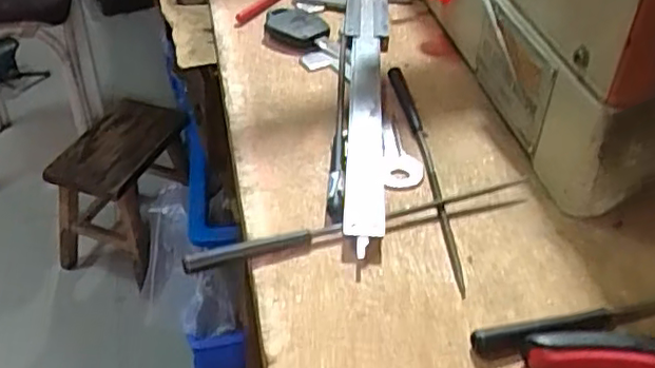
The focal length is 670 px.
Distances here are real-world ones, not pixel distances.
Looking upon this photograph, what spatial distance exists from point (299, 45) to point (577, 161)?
157mm

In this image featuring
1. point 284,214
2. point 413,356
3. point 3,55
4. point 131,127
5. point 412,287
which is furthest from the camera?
point 3,55

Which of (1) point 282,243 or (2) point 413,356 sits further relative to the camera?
(1) point 282,243

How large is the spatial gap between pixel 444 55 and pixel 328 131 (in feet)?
0.315

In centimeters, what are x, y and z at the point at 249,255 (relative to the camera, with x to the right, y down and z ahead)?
(-2.8, 2.6, 24.1)

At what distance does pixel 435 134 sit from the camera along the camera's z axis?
0.303 m

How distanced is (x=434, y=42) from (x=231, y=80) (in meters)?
0.112

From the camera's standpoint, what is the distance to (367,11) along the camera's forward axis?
15.10 inches

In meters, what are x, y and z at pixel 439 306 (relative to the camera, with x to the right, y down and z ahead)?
(0.038, 0.041, 0.230)

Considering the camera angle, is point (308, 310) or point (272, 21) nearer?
point (308, 310)

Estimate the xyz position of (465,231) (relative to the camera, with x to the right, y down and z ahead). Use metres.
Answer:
(0.052, 0.018, 0.257)

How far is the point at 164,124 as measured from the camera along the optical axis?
1292 mm

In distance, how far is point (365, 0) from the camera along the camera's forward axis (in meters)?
0.398

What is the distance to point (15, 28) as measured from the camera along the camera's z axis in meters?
1.263

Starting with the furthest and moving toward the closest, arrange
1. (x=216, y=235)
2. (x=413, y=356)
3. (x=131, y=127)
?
(x=131, y=127) > (x=216, y=235) > (x=413, y=356)

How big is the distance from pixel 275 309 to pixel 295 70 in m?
0.152

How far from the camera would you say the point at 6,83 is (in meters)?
1.810

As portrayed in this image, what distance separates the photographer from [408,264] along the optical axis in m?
0.245

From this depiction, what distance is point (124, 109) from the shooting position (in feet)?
4.430

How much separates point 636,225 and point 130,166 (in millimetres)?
1006

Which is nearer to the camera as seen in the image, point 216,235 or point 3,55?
point 216,235

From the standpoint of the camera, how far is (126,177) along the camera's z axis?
114.7cm
